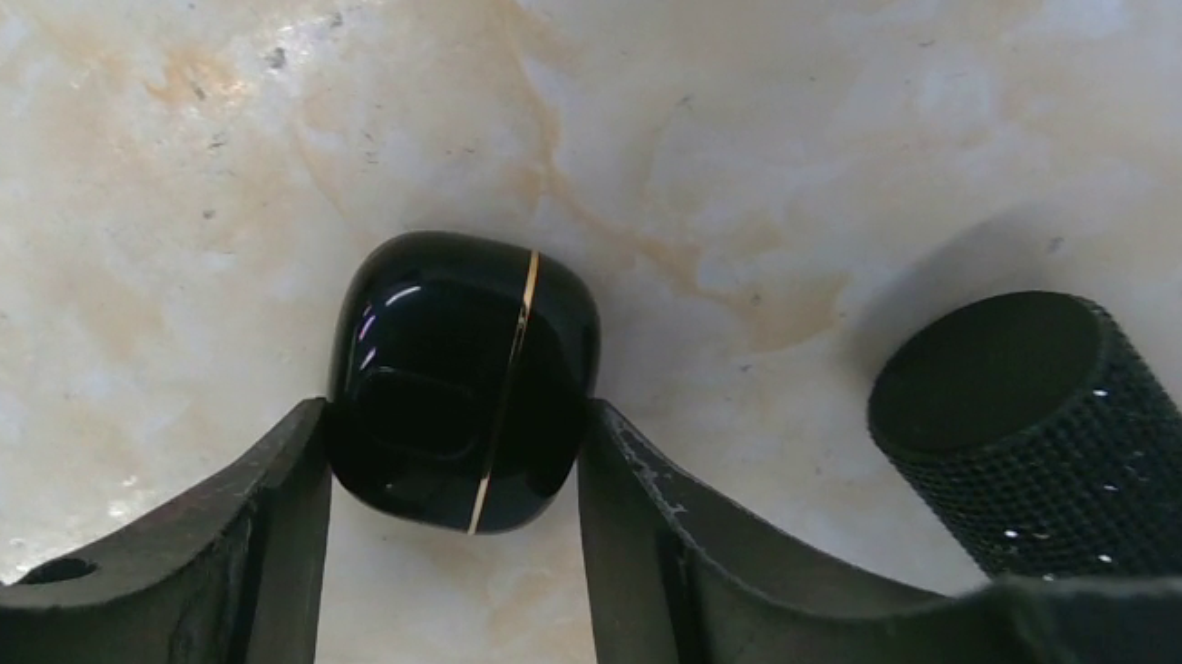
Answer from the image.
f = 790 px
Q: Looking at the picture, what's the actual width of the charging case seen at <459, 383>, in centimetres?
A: About 4.3 centimetres.
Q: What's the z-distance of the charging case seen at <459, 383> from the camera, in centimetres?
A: Around 12.8 centimetres.
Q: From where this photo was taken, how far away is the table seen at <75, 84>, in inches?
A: I'd estimate 5.3 inches.
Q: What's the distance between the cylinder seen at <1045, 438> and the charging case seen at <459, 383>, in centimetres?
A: Close to 8.7 centimetres.
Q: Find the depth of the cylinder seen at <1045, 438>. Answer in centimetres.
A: Maybe 11.2 centimetres.
